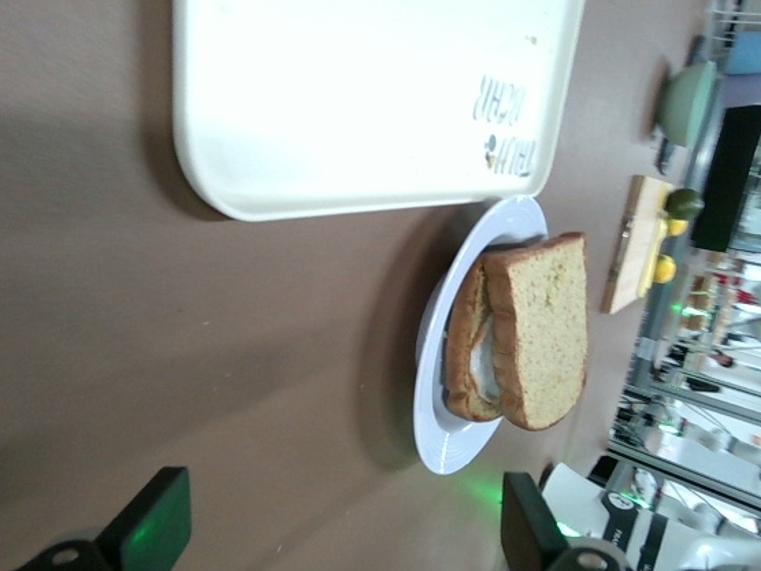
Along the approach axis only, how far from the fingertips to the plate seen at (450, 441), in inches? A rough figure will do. Around 10 inches forward.
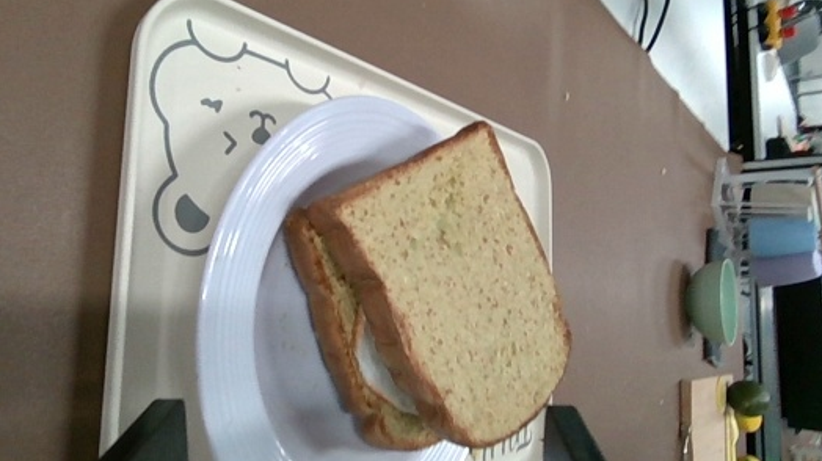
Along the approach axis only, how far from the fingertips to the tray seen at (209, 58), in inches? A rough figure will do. Around 5 inches forward.
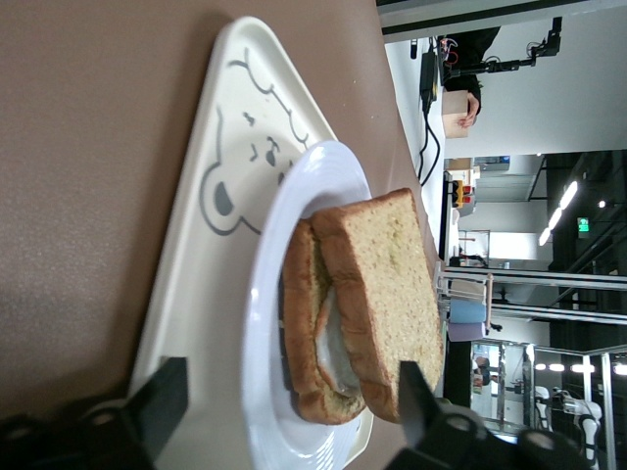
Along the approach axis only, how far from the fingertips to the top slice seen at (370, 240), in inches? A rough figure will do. Around 2 inches forward.
